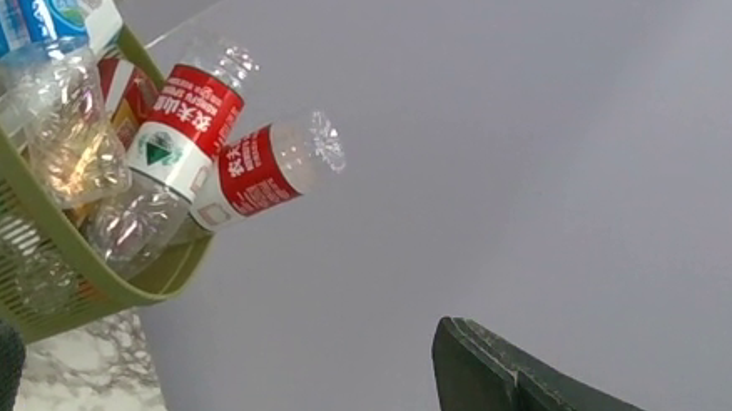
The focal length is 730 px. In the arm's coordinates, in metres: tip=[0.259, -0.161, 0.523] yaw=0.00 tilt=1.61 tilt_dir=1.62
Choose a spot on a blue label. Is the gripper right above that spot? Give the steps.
Blue label: at (30, 12)
Spot straight below the gripper: left of the picture
Error right in the picture ≈ 0.015 m
Error up in the picture ≈ 0.325 m
Picture right, in the arm's axes = (cos(yaw), sin(yaw)) = (cos(0.00), sin(0.00)) = (1.000, 0.000)
Picture up, in the arm's axes = (-sin(yaw), cos(yaw)) = (0.000, 1.000)
Move = error right · picture right + error up · picture up = 0.015 · (1.000, 0.000) + 0.325 · (0.000, 1.000) = (0.015, 0.325) m
Target = tip + move = (0.259, -0.161) + (0.015, 0.325) = (0.274, 0.164) m
Length of the move = √(0.015² + 0.325²) = 0.325 m
Lined up (within 0.02 m)? 0.325 ≥ 0.02, so no
